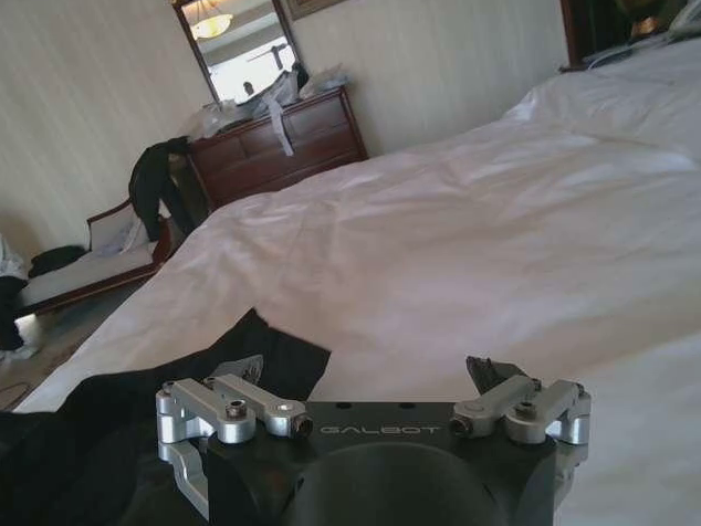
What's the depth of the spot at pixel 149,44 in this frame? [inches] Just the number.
121.8
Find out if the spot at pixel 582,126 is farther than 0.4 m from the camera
Yes.
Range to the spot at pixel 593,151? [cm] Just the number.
74.2
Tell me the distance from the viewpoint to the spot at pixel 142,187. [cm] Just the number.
267.5
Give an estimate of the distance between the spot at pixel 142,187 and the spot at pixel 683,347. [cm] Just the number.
286.9
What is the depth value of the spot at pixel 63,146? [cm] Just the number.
337.1
